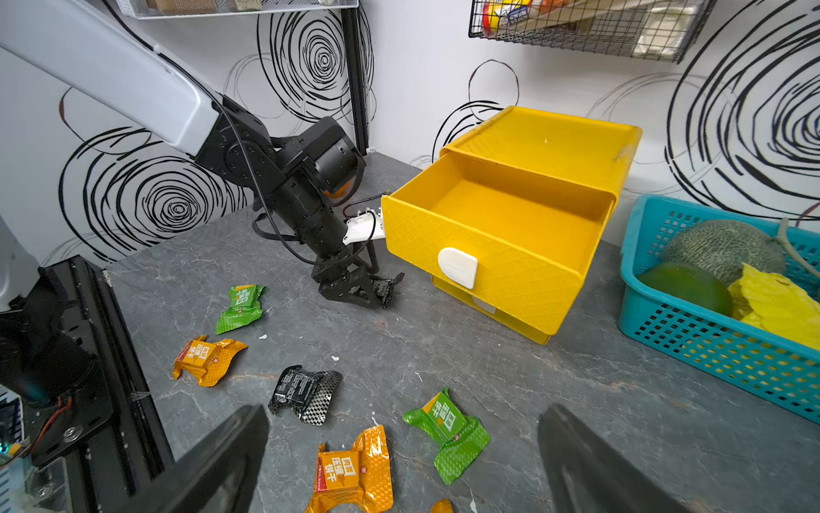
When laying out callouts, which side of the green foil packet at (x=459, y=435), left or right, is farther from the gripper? Right.
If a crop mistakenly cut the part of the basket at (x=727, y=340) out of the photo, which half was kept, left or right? Left.
